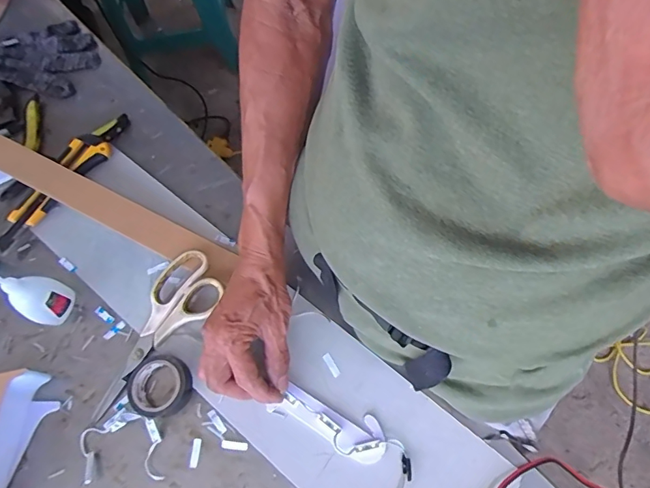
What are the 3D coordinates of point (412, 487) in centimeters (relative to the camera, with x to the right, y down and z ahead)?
(7.9, 22.0, 40.8)

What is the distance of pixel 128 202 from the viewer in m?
0.56

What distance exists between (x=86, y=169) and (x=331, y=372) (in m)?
0.39

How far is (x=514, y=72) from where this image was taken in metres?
0.21

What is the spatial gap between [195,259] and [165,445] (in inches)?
7.41

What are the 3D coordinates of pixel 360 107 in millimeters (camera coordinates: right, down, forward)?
(22, -86, 285)

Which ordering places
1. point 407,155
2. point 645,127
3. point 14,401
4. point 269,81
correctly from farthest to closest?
point 14,401, point 269,81, point 407,155, point 645,127

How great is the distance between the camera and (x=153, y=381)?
1.565ft

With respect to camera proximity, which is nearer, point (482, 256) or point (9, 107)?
point (482, 256)

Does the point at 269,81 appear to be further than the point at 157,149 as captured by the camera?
No

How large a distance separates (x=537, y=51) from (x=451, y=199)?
0.09m

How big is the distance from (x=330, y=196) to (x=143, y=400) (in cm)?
29.4

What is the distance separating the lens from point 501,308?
0.27m

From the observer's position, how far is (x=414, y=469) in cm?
41.4

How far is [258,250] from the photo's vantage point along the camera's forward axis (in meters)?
0.43

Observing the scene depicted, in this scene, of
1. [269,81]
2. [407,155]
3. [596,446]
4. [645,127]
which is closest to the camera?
[645,127]

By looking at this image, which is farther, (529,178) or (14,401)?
(14,401)

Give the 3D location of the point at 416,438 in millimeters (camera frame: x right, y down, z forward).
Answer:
(87, 183, 425)

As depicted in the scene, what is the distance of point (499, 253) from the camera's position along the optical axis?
24.1cm

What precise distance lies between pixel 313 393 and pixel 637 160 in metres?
0.41

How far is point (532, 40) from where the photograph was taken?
19.1 centimetres

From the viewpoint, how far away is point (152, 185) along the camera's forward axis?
0.57 m

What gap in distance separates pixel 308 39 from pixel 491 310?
0.931 ft
